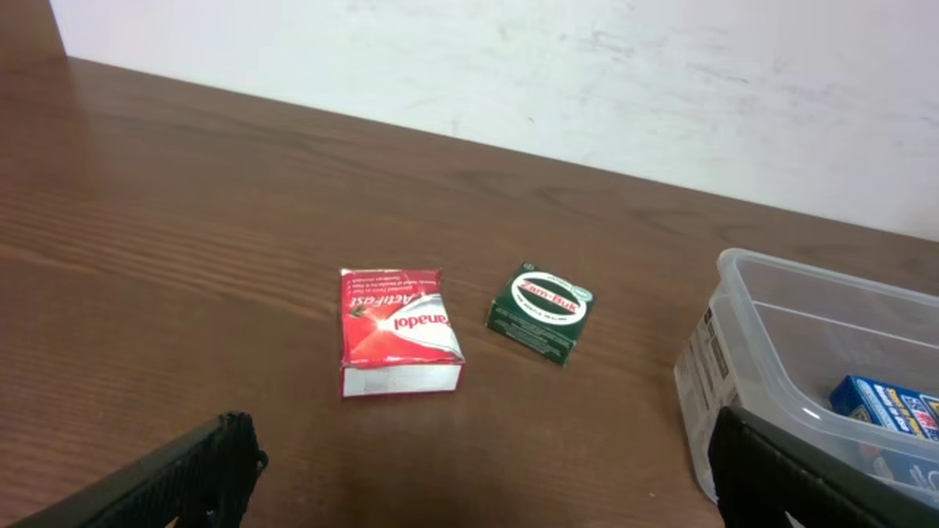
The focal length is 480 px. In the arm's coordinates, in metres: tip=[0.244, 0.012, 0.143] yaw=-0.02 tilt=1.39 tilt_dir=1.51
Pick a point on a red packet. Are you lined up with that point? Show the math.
Red packet: pixel (402, 358)
Spot straight below the gripper: below the picture
Gap right in the picture ~ -0.015 m
Gap up in the picture ~ 0.126 m
Picture right, in the arm's axes = (cos(yaw), sin(yaw)) = (cos(-0.02), sin(-0.02)) = (1.000, -0.020)
Picture up, in the arm's axes = (-sin(yaw), cos(yaw)) = (0.020, 1.000)
Move = gap right * picture right + gap up * picture up = -0.015 * (1.000, -0.020) + 0.126 * (0.020, 1.000) = (-0.012, 0.126) m
Goal = tip + move = (0.244, 0.012) + (-0.012, 0.126) = (0.232, 0.138) m
Distance to move = sqrt((-0.012)**2 + 0.126**2) = 0.127 m
Lined up (within 0.02 m)? 0.127 >= 0.02, so no
